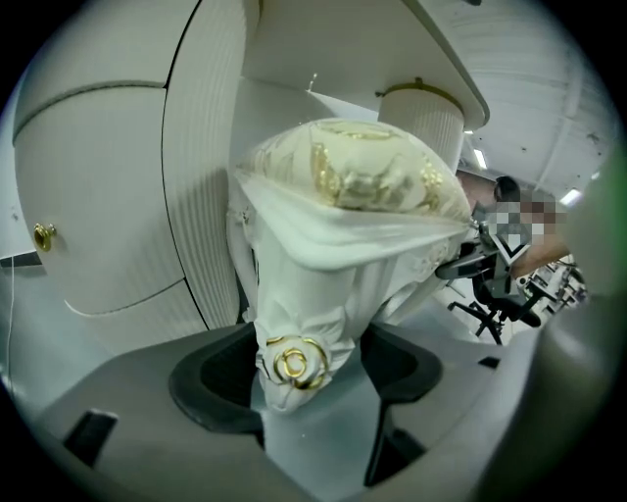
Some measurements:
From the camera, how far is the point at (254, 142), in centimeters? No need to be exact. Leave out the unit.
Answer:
46
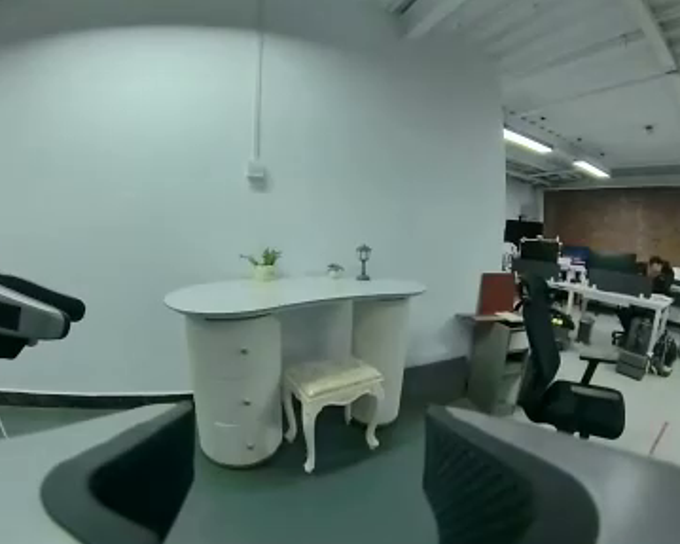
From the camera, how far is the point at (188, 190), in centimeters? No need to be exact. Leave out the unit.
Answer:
134
